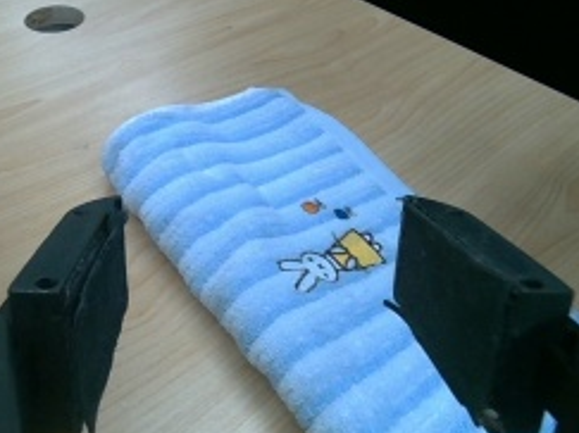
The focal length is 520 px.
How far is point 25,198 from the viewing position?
26.7 centimetres

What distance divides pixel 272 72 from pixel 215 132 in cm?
11.2

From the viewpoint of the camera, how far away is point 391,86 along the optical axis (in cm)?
39.2

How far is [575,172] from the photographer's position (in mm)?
350

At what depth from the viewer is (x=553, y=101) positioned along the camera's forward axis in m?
0.41

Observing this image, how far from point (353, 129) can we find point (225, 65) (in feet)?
0.37

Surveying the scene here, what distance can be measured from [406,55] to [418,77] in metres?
0.03

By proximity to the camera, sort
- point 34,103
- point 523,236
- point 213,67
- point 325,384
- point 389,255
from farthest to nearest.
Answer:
1. point 213,67
2. point 34,103
3. point 523,236
4. point 389,255
5. point 325,384

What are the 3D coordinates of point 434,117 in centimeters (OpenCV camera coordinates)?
(9.7, -6.8, 37.1)

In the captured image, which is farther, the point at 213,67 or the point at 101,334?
the point at 213,67

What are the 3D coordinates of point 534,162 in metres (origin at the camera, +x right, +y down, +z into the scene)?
(0.152, -0.034, 0.351)

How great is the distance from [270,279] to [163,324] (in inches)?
2.11

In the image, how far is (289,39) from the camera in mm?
423

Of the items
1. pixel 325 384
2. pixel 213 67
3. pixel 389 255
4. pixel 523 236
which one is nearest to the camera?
pixel 325 384

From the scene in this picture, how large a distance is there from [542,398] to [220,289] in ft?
0.52

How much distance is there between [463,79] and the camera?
41.1cm

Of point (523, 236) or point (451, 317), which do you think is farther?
point (523, 236)

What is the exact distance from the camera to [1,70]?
13.60 inches

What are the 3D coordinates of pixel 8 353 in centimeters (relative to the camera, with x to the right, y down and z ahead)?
(-3.4, 1.7, 5.9)

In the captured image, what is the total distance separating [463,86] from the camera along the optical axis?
0.40 meters

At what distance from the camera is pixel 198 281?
9.03 inches

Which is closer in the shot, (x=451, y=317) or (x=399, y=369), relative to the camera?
(x=451, y=317)

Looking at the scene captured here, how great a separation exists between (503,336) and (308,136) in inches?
9.53
